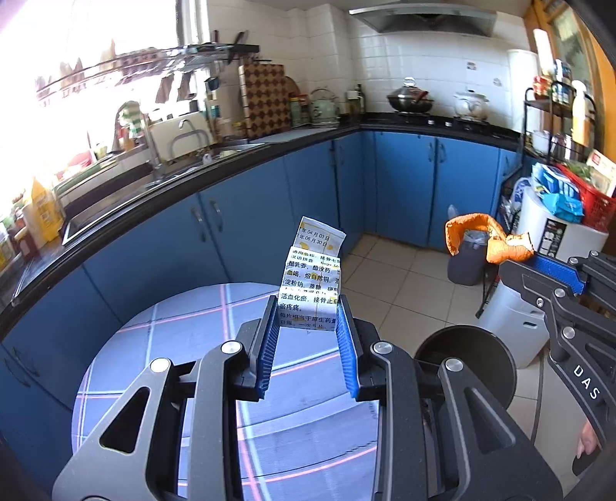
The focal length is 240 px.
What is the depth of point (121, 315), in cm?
46.2
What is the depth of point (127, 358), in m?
0.313
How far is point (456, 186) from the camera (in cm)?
111.7
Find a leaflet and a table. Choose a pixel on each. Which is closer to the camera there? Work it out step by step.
Leaflet: pixel (313, 284), depth ≈ 12.1 cm
Table: pixel (185, 339), depth ≈ 35.6 cm
Compare the depths: 12.1 < 35.6
Closer to the camera: leaflet
